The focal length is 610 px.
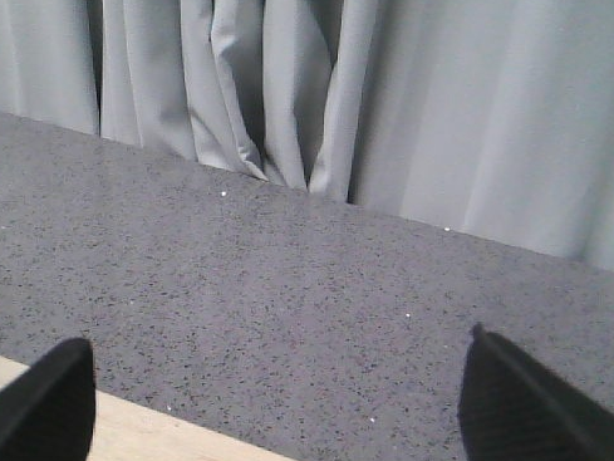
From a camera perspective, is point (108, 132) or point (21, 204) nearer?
point (21, 204)

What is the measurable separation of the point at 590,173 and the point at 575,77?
8.7 cm

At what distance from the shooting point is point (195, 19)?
551 mm

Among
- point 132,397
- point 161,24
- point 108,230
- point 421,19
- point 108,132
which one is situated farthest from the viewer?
point 108,132

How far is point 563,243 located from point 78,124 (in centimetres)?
51.3

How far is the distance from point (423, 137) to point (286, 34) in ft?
0.533

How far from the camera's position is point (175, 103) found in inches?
24.74

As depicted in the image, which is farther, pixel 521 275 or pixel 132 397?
pixel 521 275

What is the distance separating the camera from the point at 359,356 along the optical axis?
0.418m

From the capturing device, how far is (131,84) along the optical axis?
62.3 cm

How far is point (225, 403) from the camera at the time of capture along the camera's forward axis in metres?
0.368

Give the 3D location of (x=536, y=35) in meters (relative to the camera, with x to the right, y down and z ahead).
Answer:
(0.179, -0.152, 0.484)

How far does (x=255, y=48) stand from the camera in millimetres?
559

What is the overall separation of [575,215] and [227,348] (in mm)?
333

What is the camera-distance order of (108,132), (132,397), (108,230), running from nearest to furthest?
1. (132,397)
2. (108,230)
3. (108,132)

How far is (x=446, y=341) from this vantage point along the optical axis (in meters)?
0.443

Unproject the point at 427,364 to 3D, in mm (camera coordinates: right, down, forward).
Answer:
(81, 90, 419)

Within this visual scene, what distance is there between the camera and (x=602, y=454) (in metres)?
0.078

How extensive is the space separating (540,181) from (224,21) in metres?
0.309

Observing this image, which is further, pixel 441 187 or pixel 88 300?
pixel 441 187

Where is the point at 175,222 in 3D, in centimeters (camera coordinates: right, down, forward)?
(-11.5, -0.7, 53.4)

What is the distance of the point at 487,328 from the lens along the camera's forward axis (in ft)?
1.510

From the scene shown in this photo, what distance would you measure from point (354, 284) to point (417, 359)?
88mm
